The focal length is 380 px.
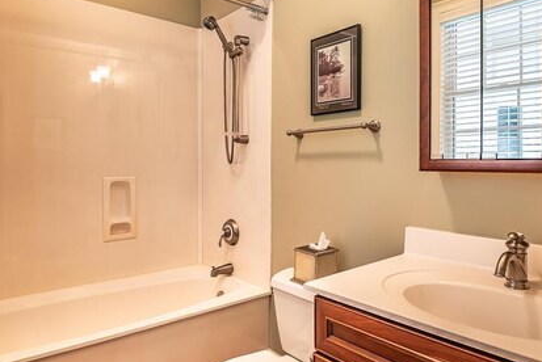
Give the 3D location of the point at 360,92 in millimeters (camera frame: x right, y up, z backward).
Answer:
(390, 390, -1656)

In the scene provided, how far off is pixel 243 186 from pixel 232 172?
0.14 metres

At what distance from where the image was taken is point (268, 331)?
213cm

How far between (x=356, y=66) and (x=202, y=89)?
135 centimetres

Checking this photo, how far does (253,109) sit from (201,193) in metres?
0.81

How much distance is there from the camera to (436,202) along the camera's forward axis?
1420mm

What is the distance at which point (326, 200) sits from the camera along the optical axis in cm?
184

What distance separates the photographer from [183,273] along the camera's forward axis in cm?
260

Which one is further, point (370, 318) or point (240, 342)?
point (240, 342)

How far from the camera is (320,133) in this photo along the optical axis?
1862 mm

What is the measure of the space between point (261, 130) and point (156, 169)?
81 centimetres

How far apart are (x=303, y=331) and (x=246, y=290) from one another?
599 mm

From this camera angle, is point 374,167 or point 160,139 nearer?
point 374,167

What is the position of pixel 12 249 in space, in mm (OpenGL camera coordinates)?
(-1381, -365, -2058)

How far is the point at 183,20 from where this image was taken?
103 inches

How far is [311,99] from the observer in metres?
1.87

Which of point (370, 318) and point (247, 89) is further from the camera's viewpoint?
point (247, 89)

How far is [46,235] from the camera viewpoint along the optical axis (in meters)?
2.15

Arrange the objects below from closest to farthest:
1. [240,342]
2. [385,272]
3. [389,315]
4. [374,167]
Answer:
[389,315]
[385,272]
[374,167]
[240,342]

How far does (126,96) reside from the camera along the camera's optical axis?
2378 millimetres

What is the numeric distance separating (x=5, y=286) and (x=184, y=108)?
146 centimetres

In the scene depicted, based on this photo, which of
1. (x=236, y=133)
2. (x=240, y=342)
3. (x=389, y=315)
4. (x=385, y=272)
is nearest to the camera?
(x=389, y=315)

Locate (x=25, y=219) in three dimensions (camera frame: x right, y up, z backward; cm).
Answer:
(-133, -21, -209)
